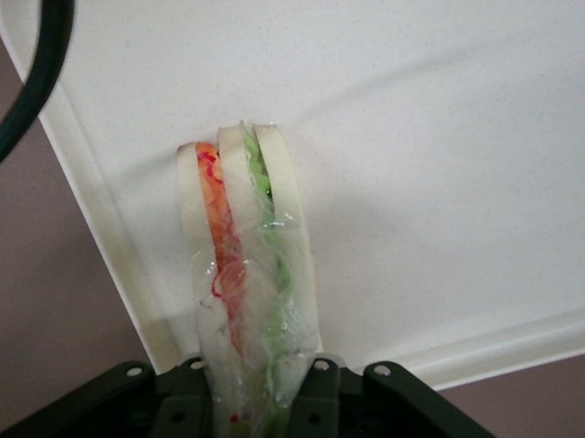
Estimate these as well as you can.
Which is at a greater distance from the camera, the sandwich near [245, 273] or point [543, 181]?
1: the sandwich near [245, 273] 2: point [543, 181]
Answer:
2
What's the z-distance of point [5, 142] from the camera?
1: 7.1 inches 2: 15.4 inches
Answer:
1
From where this photo was taken, how far away is point [42, 218]?
1: 11.7 inches 2: 7.5 inches 3: 28.6 inches 4: 18.3 inches
Answer:
2
